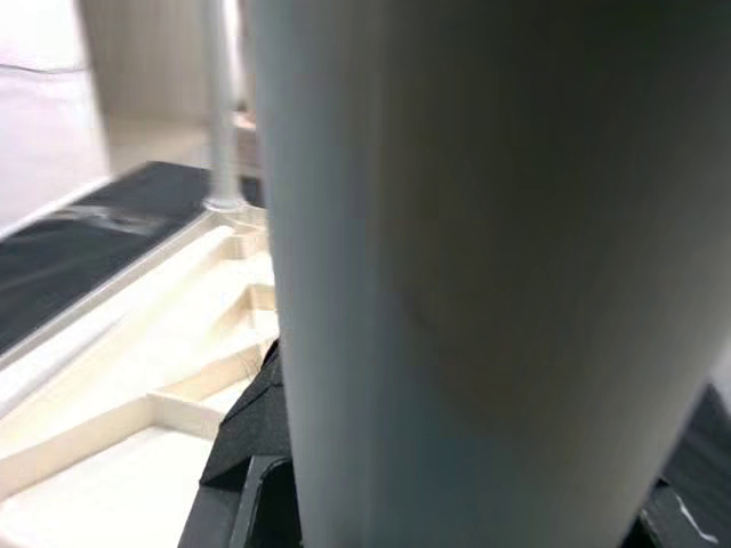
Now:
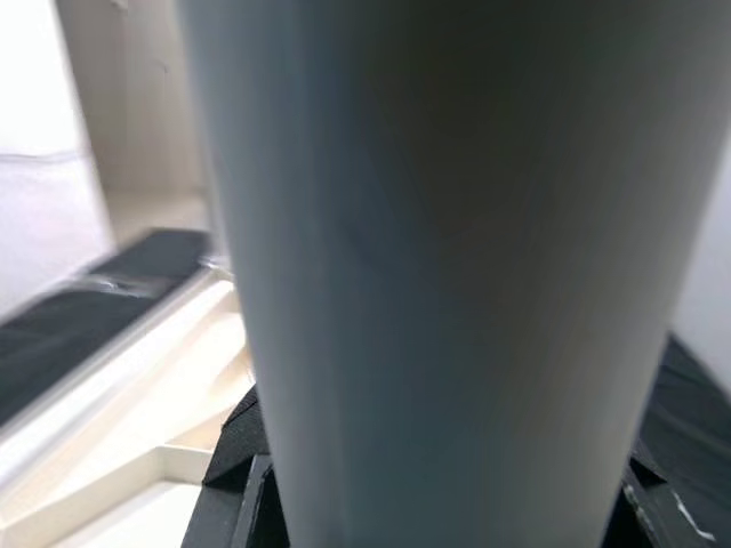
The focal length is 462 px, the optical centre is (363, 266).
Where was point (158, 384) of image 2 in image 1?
[152, 326]
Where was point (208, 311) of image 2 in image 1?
[206, 255]
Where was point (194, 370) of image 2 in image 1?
[189, 316]
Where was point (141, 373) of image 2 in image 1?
[135, 315]
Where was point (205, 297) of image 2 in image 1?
[204, 241]
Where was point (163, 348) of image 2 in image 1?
[159, 291]
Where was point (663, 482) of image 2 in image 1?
on the gripper
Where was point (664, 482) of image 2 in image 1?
on the gripper
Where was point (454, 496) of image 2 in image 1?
out of view
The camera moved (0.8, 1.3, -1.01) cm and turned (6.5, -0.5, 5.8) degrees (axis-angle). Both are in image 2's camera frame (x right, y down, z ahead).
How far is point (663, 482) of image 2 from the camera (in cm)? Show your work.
Match in image 1: it moves with the camera, so can't triangulate
Estimated depth ≈ 6.6 cm
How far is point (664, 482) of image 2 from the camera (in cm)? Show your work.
Match in image 1: it moves with the camera, so can't triangulate
Estimated depth ≈ 6.6 cm
